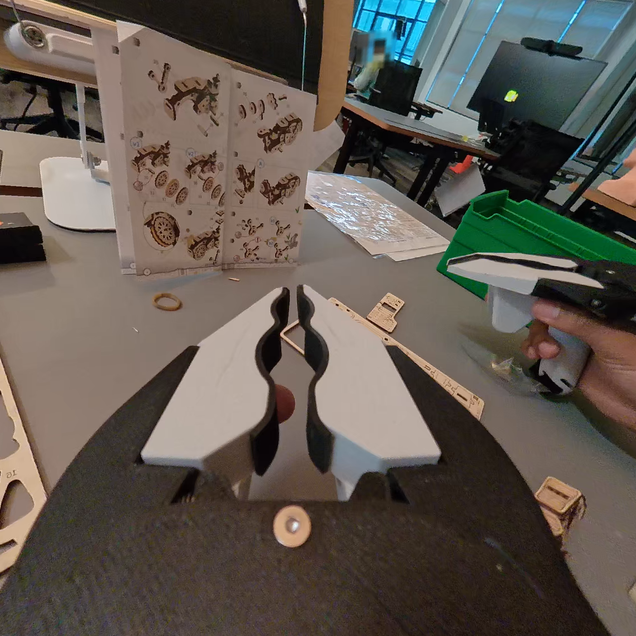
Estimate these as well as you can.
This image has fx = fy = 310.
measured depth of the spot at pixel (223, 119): 24 cm.
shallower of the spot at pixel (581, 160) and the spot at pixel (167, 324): The spot at pixel (167, 324).
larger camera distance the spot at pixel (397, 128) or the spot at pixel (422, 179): The spot at pixel (422, 179).
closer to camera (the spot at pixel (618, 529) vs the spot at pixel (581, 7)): The spot at pixel (618, 529).
